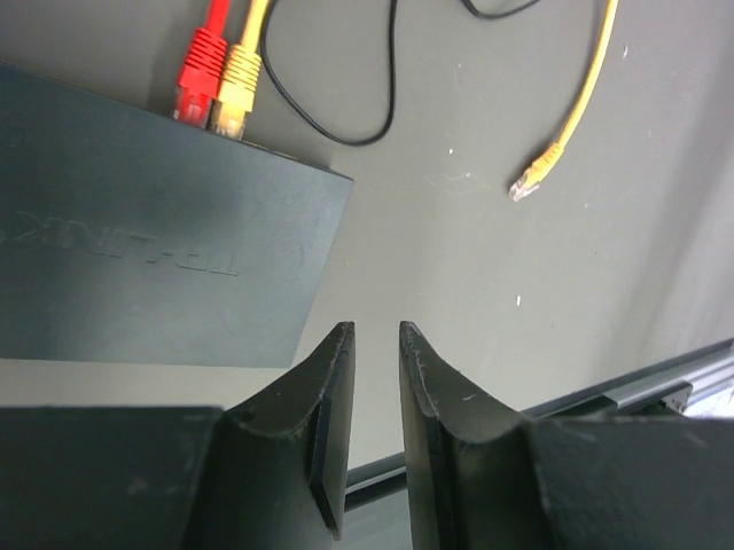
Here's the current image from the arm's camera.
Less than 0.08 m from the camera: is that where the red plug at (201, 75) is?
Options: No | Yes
No

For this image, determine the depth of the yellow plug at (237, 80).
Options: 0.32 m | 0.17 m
0.17 m

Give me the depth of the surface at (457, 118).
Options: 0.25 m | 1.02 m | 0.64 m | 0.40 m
0.25 m

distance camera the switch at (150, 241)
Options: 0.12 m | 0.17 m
0.17 m

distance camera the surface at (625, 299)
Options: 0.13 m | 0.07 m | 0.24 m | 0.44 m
0.44 m

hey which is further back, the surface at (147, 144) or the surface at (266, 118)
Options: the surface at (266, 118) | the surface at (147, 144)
the surface at (266, 118)

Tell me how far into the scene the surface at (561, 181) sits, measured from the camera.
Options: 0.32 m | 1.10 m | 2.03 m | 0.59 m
0.32 m

